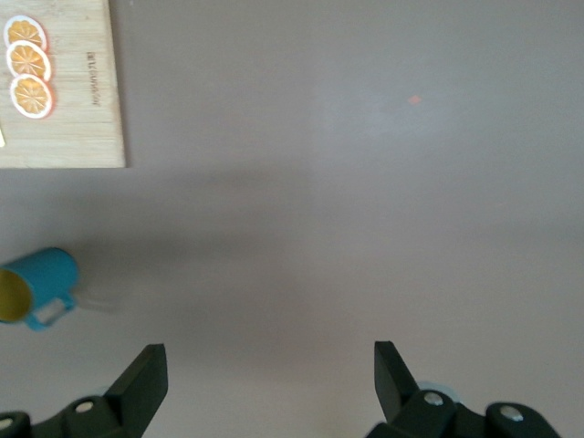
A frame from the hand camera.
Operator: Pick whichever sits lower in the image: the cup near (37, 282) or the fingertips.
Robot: the fingertips
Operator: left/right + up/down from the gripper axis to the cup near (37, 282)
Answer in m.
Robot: 0.324 meters to the left and 0.056 meters down
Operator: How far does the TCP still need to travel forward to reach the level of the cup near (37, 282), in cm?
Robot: about 29.5 centimeters
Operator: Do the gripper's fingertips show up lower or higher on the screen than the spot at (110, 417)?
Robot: higher
